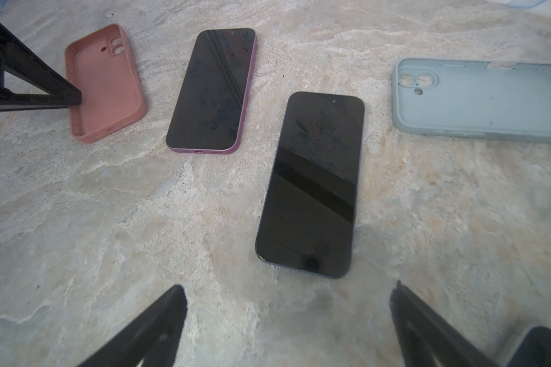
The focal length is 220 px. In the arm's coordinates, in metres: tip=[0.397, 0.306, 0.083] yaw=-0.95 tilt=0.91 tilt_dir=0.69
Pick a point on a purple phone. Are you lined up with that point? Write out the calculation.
Purple phone: pixel (213, 88)
Spot straight below the gripper: (293, 292)
Error right in the image ≈ -0.080 m
Error up in the image ≈ 0.177 m
Image right, in the arm's axes = (cos(yaw), sin(yaw)) = (cos(-0.95), sin(-0.95)) = (0.582, -0.813)
Image up, in the arm's axes = (-sin(yaw), cos(yaw)) = (0.813, 0.582)
Move = error right × image right + error up × image up = -0.080 × (0.582, -0.813) + 0.177 × (0.813, 0.582) = (0.097, 0.168) m
New position = tip + move = (0.397, 0.306) + (0.097, 0.168) = (0.494, 0.474) m
Length of the move = √(0.097² + 0.168²) = 0.194 m
Lined up (within 0.02 m)? 0.194 ≥ 0.02, so no
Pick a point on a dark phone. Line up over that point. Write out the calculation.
Dark phone: pixel (313, 181)
Spot straight below the gripper: (293, 292)
Error right in the image ≈ 0.017 m
Error up in the image ≈ 0.076 m
Image right, in the arm's axes = (cos(yaw), sin(yaw)) = (cos(-0.95), sin(-0.95)) = (0.582, -0.813)
Image up, in the arm's axes = (-sin(yaw), cos(yaw)) = (0.813, 0.582)
Move = error right × image right + error up × image up = 0.017 × (0.582, -0.813) + 0.076 × (0.813, 0.582) = (0.072, 0.030) m
New position = tip + move = (0.397, 0.306) + (0.072, 0.030) = (0.469, 0.336) m
Length of the move = √(0.072² + 0.030²) = 0.078 m
Lined up before moving (within 0.02 m)? 0.078 ≥ 0.02, so no
